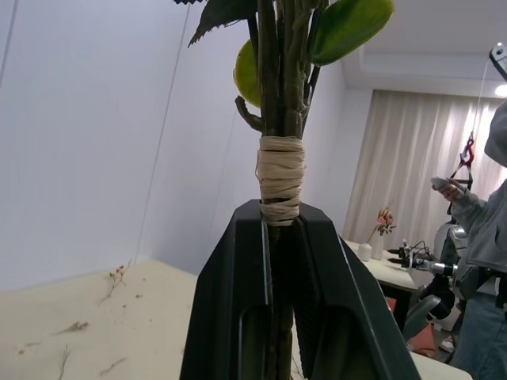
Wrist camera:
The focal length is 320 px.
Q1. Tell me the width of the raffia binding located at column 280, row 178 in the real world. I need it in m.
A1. 0.011 meters

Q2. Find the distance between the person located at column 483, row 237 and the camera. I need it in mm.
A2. 1027 millimeters

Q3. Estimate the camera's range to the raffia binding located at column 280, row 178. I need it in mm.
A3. 78 millimeters

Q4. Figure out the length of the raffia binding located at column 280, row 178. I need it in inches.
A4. 0.9 inches

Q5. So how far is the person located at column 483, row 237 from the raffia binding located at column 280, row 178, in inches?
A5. 48.2 inches

